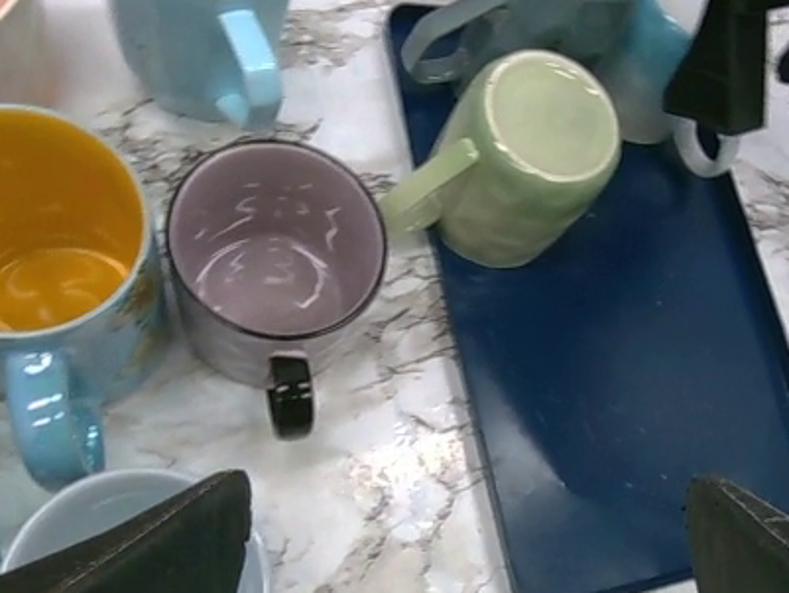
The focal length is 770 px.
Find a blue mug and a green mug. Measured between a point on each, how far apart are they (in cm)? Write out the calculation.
Blue mug: at (221, 62), depth: about 34.0 cm
Green mug: at (526, 150), depth: about 36.3 cm
Difference in the image plane: about 14.0 cm
Depth difference = 36.3 - 34.0 = 2.3 cm
Total distance = sqrt(difference in the image plane^2 + depth difference^2) = sqrt(14.0^2 + 2.3^2) = 14.2 cm
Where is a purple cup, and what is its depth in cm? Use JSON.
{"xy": [278, 239], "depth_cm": 37.2}
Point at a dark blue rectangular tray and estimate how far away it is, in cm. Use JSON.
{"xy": [626, 361], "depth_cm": 45.7}
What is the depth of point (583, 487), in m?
0.425
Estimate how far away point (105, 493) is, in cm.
26.5
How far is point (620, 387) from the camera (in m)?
0.450
